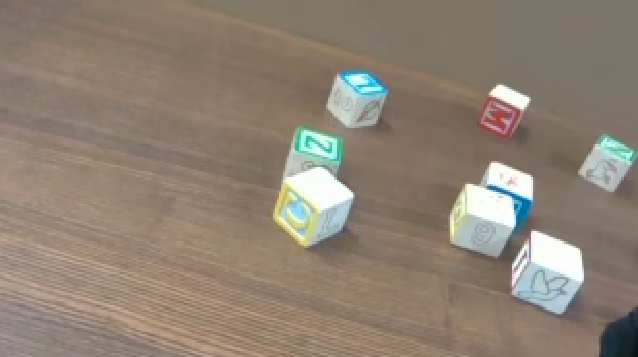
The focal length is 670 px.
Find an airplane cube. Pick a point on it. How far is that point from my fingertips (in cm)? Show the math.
Where the fingertips would meet: at (291, 344), depth ≈ 9.5 cm
Airplane cube: at (550, 261), depth ≈ 37.6 cm
Ahead = object depth - fingertip depth = 37.6 - 9.5 = 28.1 cm
Right of the fingertips ≈ 14.2 cm
Down from the fingertips ≈ 5.3 cm
Distance = sqrt(ahead^2 + right^2 + down^2) = sqrt(28.1^2 + 14.2^2 + 5.3^2) = 31.9 cm
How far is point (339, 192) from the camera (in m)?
0.38
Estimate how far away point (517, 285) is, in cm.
38.1
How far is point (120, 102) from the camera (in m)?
0.46
